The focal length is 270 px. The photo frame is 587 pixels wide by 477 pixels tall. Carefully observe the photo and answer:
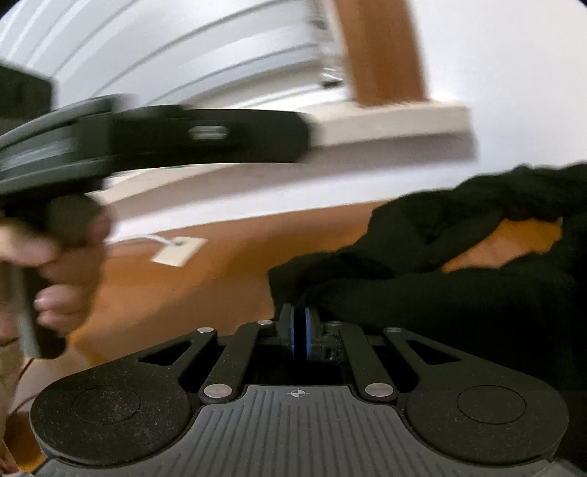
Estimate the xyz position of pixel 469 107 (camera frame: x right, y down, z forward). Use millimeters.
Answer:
(217, -189, 263)

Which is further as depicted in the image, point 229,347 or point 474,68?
point 474,68

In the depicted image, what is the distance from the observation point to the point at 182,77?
332mm

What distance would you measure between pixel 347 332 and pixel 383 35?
1.080 ft

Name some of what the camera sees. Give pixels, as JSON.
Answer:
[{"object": "garment", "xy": [440, 294]}, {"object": "cord", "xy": [146, 236]}, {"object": "wooden table", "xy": [206, 279]}]

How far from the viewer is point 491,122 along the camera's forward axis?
0.265 m

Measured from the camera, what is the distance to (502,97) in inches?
9.45

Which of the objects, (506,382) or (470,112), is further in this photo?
(470,112)

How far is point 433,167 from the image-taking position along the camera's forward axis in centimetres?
32.6

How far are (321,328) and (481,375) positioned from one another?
6.1 centimetres

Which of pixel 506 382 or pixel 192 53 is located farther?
pixel 192 53

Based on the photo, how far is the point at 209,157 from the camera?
106 millimetres

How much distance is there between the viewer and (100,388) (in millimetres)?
48

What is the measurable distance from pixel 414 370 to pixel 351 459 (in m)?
0.034

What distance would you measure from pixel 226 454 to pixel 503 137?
0.423 meters

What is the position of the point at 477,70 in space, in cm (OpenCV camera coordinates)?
(22.4, -23.3, 23.0)

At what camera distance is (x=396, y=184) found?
35.6 centimetres

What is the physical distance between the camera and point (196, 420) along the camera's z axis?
0.153ft
